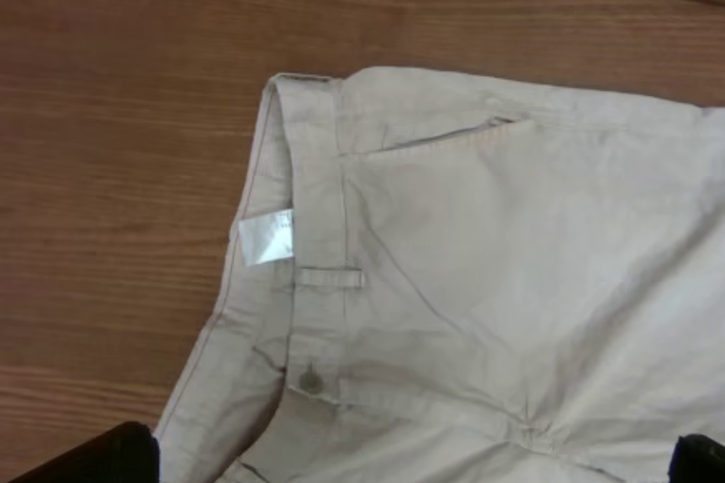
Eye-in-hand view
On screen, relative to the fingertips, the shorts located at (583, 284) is higher.
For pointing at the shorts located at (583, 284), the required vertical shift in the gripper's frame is down.
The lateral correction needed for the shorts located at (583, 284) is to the right.
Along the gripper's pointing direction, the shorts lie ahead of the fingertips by 0.317 meters.
